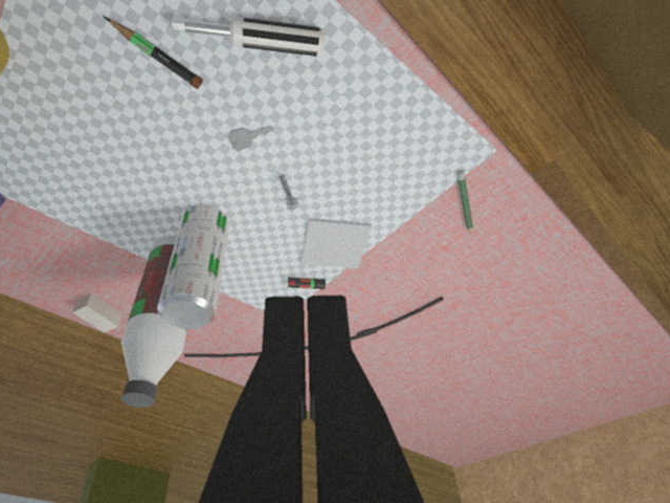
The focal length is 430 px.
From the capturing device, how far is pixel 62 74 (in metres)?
0.356

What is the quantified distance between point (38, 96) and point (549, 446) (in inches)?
45.99

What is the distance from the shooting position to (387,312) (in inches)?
25.16

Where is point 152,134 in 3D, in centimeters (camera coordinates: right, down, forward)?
(-17.7, -11.3, 40.3)

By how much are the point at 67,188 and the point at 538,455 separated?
3.633 ft

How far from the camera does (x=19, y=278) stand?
534mm

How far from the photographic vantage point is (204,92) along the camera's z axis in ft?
1.242

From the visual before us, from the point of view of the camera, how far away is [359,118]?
1.345 feet

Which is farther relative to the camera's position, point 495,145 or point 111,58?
point 495,145

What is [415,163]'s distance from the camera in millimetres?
452

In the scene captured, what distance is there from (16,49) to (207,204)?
21.4 centimetres

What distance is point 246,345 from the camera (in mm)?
680

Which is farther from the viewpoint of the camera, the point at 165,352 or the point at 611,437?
the point at 611,437

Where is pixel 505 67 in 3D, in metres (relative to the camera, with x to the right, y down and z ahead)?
(0.448, -0.488, 1.180)

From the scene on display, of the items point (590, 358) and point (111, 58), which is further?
point (590, 358)

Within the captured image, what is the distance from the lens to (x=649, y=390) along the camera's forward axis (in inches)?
34.33

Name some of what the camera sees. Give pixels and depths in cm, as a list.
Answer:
- bottle (150, 331): 40.6 cm
- pencil (157, 53): 34.2 cm
- bolt (291, 199): 46.1 cm
- screwdriver (262, 35): 32.8 cm
- key (246, 136): 41.0 cm
- tile (335, 243): 51.9 cm

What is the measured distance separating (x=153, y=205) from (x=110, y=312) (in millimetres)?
213
